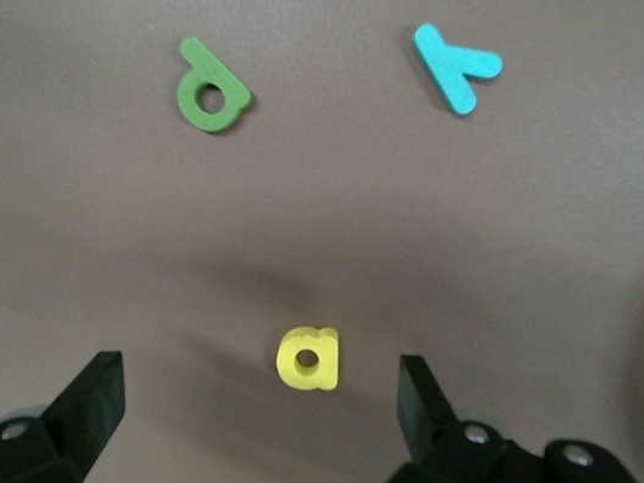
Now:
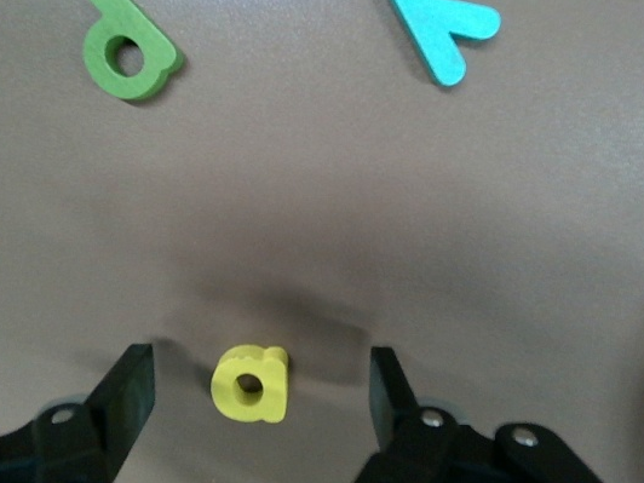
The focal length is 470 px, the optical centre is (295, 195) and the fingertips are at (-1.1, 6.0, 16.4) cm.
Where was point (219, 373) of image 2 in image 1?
[283, 349]
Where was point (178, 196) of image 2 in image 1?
[248, 207]
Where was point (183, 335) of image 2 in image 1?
[253, 319]
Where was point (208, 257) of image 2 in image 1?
[273, 256]
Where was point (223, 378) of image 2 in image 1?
[286, 353]
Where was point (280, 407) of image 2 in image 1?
[333, 377]
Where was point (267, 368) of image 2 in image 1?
[322, 344]
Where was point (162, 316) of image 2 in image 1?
[236, 305]
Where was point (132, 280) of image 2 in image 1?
[211, 275]
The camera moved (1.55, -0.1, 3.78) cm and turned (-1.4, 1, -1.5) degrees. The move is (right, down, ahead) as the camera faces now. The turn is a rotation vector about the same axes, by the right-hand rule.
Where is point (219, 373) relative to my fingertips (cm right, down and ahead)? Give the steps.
In image 1: (283, 349)
Lens distortion: small
With the camera's turn undone = (283, 349) rotated by (1.4, -1, 1.5) degrees = (271, 336)
Shift in x = 271 − 219 = 52 px
Pixels from centre = 271 − 295 = -24 px
Depth = (focal length × move right − pixels from centre × move ahead) ÷ shift = (470 × 1.55 − (-24) × 3.78) ÷ 52 = (728.5 − (-90.72)) ÷ 52 = 819.22 ÷ 52 = 15.8 cm
Right of the camera = (x − centre x) × depth ÷ focal length = (219 − 295) × 15.8 ÷ 470 = -2.6 cm
Down from the camera = (y − centre y) × depth ÷ focal length = (373 − 195) × 15.8 ÷ 470 = 6.0 cm
Offset = (right, down, depth) − fingertips = (-2.6, 6.0, 15.8) − (-1.1, 6.0, 16.4) = (-1.5, 0.0, -0.6) cm
Is that point where the fingertips would close? yes
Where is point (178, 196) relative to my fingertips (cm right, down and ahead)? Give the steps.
In image 1: (248, 207)
Lens distortion: small
With the camera's turn undone = (248, 207) rotated by (1.4, -1, 1.5) degrees = (240, 194)
Shift in x = 240 − 178 = 62 px
Pixels from centre = 240 − 295 = -55 px
Depth = (focal length × move right − pixels from centre × move ahead) ÷ shift = (470 × 1.55 − (-55) × 3.78) ÷ 62 = (728.5 − (-207.9)) ÷ 62 = 936.4 ÷ 62 = 15.1 cm
Right of the camera = (x − centre x) × depth ÷ focal length = (178 − 295) × 15.1 ÷ 470 = -3.8 cm
Down from the camera = (y − centre y) × depth ÷ focal length = (196 − 195) × 15.1 ÷ 470 = 0.0 cm
Offset = (right, down, depth) − fingertips = (-3.8, 0.0, 15.1) − (-1.1, 6.0, 16.4) = (-2.7, -6.0, -1.3) cm
Is that point where the fingertips would close? no
